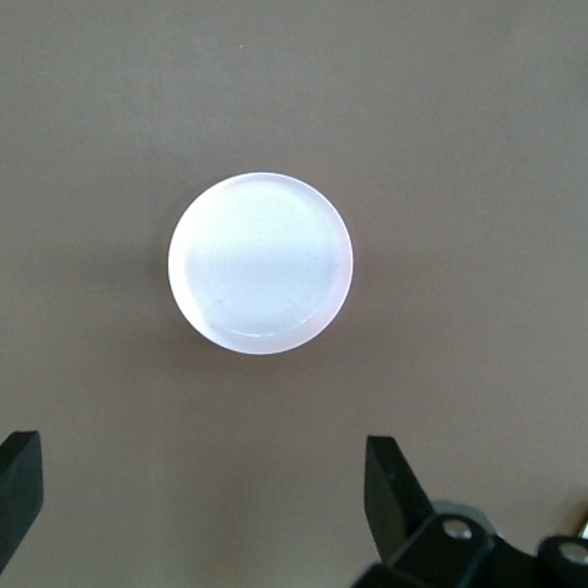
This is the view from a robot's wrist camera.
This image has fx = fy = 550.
the plate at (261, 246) offset from the gripper tips along pointing direction (millimetres)	407
required lateral move for the plate	right
